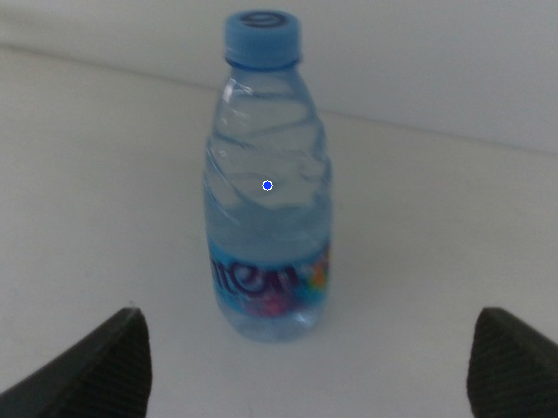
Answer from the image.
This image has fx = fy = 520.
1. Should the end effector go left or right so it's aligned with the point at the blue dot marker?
Easy: left.
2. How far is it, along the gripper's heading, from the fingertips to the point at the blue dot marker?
About 13 cm.
